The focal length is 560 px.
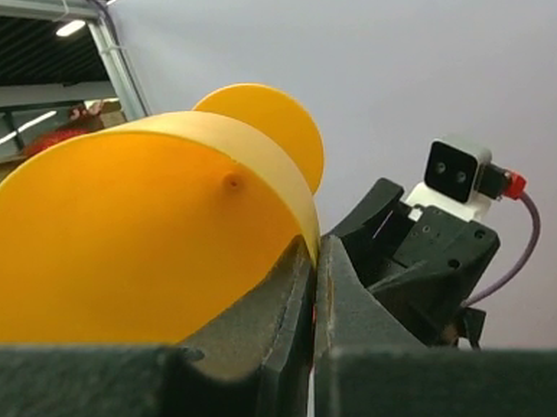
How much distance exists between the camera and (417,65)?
2.470 feet

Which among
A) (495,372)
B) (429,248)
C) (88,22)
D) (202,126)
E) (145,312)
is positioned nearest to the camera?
(495,372)

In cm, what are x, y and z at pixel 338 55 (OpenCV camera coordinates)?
(8.7, -22.1, 79.7)

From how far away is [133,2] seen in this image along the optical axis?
0.917 m

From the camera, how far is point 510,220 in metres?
0.749

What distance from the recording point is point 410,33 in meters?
0.746

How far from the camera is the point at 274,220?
178mm

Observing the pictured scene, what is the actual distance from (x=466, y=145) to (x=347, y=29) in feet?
1.427

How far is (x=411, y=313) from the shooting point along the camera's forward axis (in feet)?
1.109

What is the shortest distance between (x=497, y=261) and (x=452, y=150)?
1.417ft

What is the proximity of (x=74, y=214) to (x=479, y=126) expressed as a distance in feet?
2.235

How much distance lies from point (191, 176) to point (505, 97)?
0.647 meters

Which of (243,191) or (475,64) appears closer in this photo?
(243,191)

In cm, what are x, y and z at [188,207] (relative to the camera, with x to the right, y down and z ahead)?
(-2.7, -0.1, 17.4)

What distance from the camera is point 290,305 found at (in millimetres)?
98

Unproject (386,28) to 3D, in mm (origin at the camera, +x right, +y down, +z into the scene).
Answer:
(149, -251, 757)

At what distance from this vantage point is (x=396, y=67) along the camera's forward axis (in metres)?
0.765

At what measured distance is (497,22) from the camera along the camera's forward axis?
694mm

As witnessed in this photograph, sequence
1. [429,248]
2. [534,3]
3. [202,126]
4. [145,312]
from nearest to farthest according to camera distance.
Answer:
[202,126] → [145,312] → [429,248] → [534,3]

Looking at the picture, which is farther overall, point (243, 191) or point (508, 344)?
point (508, 344)

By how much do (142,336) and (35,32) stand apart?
4.396 m

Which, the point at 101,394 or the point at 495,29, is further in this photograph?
the point at 495,29

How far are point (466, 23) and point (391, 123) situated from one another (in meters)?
0.170
